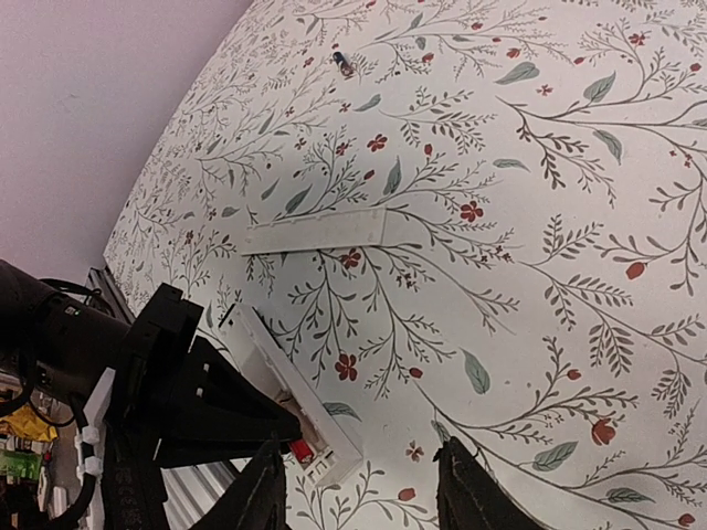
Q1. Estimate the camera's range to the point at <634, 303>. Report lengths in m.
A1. Roughly 0.148 m.

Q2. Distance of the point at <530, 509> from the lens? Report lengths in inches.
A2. The camera is 5.6 in from the point at <530, 509>.

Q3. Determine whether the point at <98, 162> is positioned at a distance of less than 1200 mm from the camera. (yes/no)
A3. yes

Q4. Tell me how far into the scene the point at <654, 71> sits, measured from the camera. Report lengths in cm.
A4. The depth is 16.7 cm.

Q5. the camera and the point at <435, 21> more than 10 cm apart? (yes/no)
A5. yes

